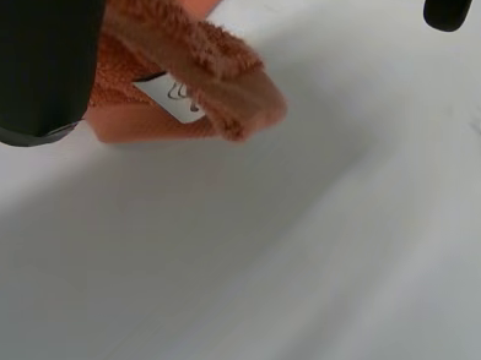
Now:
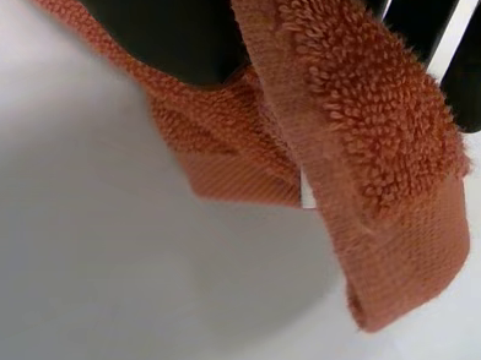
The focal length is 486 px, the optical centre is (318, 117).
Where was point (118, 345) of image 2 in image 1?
[56, 265]
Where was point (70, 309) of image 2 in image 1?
[12, 243]
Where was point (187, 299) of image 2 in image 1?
[109, 225]
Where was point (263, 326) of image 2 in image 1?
[178, 238]
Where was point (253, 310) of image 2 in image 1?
[168, 227]
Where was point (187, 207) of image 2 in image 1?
[99, 155]
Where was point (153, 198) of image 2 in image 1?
[69, 152]
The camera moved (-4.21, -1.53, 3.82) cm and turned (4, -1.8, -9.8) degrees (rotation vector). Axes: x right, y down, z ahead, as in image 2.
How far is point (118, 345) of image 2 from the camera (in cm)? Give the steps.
Match in image 1: (56, 265)
Lens distortion: small
Without the rotation = (56, 265) rotated by (-4, 1.8, 9.8) degrees = (46, 254)
Shift in y = 254 - 345 = -91 px
Pixels from centre = 254 - 117 = 137 px
Depth = (focal length * move down - pixels from centre * move ahead) / shift = (486 * (-1.53) - 137 * 3.82) / (-91) = (-743.58 - 523.34) / (-91) = -1266.92 / (-91) = 13.9 cm
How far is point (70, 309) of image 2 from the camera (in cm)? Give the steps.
Match in image 1: (12, 243)
Lens distortion: small
Without the rotation = (12, 243) rotated by (-4, 1.8, 9.8) degrees = (8, 224)
Shift in y = 224 - 309 = -85 px
Pixels from centre = 224 - 117 = 107 px
Depth = (focal length * move down - pixels from centre * move ahead) / shift = (486 * (-1.53) - 107 * 3.82) / (-85) = (-743.58 - 408.74) / (-85) = -1152.32 / (-85) = 13.6 cm
